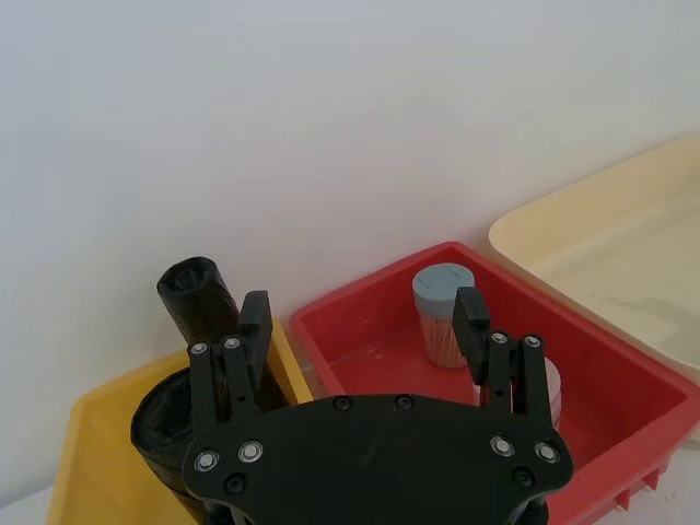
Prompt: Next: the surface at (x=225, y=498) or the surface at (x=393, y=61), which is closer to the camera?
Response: The surface at (x=225, y=498) is nearer the lens.

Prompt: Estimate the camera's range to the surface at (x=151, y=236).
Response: Around 321 mm.

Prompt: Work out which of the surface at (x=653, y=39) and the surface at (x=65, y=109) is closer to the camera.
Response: Pretty sure it's the surface at (x=65, y=109).

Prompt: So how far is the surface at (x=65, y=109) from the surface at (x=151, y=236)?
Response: The distance is about 99 mm.

